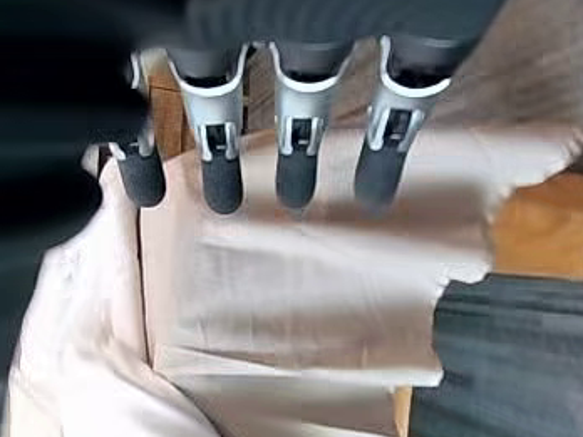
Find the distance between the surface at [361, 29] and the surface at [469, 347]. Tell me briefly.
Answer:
About 764 mm, straight-line.
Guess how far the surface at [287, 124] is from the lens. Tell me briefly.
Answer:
150 mm, roughly.
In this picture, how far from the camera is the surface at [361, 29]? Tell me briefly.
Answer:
Around 91 mm.
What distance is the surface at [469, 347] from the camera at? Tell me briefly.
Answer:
About 782 mm.
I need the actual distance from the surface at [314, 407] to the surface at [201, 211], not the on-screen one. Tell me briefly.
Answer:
Somewhere around 208 mm.
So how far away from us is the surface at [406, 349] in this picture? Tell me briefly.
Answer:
495 mm, roughly.
